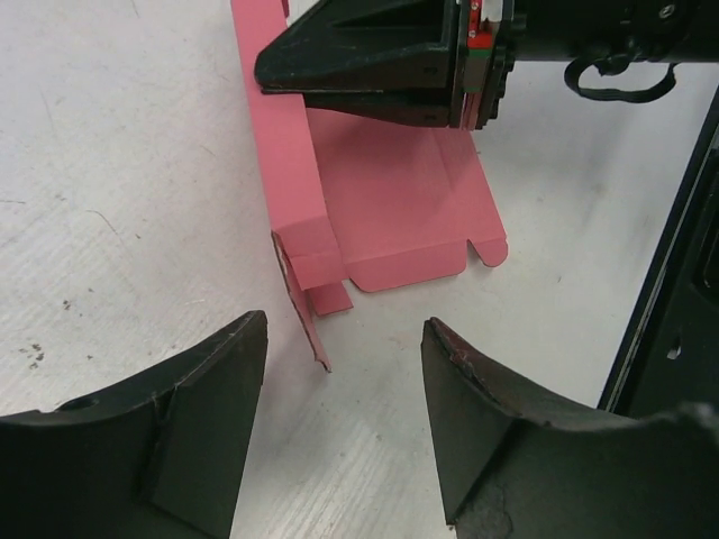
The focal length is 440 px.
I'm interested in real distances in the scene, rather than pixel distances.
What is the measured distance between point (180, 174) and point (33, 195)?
0.072 metres

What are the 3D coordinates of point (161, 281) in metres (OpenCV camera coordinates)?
(-0.100, 0.003, 0.225)

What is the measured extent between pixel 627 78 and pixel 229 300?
37.3cm

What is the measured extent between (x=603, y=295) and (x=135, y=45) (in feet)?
1.107

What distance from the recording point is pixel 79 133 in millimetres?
239

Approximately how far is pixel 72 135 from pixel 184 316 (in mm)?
119

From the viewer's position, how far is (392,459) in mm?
226

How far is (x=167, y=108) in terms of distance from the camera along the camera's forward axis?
0.843 feet

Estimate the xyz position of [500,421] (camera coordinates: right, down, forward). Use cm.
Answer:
(2.2, 2.2, 6.6)

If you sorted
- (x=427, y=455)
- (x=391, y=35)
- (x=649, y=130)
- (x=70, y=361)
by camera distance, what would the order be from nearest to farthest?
(x=391, y=35), (x=70, y=361), (x=427, y=455), (x=649, y=130)

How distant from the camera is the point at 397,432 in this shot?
0.231 m

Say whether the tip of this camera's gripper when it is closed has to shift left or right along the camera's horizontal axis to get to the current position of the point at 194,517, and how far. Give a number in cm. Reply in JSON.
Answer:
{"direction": "left", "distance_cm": 2.8}

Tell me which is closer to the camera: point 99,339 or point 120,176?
point 99,339

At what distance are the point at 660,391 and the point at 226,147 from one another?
1.026 feet

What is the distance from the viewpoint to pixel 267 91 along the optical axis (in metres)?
0.183

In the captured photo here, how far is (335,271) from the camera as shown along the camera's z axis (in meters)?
0.177

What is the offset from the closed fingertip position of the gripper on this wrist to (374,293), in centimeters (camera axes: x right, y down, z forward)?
(1.5, -0.6, 10.3)

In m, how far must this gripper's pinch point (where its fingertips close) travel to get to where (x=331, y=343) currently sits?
0.090

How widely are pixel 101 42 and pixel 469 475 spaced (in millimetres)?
304

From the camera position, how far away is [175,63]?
0.268 metres

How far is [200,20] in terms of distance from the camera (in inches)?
11.10

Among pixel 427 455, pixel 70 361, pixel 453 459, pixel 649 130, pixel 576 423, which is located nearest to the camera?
pixel 576 423

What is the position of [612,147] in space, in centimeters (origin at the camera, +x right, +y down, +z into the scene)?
(19.9, -9.9, 34.0)

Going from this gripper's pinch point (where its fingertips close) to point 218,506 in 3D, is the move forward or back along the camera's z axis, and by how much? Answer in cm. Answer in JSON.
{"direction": "back", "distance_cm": 4.7}

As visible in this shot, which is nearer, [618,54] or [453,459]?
[453,459]

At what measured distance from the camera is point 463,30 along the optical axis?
15.4 centimetres
